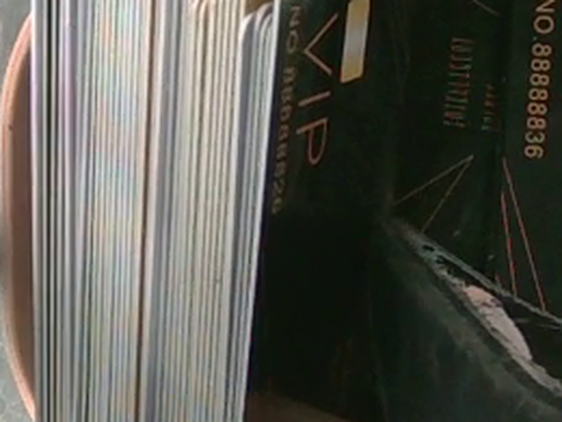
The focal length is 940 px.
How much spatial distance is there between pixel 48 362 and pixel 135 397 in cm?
1.5

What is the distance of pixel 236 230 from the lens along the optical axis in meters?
0.11

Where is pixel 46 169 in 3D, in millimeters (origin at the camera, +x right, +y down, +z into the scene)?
(-31, -5, 122)

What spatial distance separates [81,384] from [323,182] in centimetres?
4.3

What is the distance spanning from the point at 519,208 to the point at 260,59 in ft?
0.21

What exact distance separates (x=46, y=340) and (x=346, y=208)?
0.150ft

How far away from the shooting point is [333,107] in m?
0.12

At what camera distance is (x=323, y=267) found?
0.426ft

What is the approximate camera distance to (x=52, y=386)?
0.13m

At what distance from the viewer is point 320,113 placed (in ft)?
0.39

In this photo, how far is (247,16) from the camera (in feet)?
0.34

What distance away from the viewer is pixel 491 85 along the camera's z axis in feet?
0.49

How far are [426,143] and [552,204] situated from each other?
0.02 metres

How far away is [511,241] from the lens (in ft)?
0.50

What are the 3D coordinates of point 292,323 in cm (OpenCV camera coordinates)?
(0.1, 1.4, 12.5)

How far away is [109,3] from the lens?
111 millimetres

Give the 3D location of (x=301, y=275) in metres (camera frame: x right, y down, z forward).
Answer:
(0.002, 0.008, 0.124)

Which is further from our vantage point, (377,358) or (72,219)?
(377,358)

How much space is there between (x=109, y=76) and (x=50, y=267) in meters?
0.03
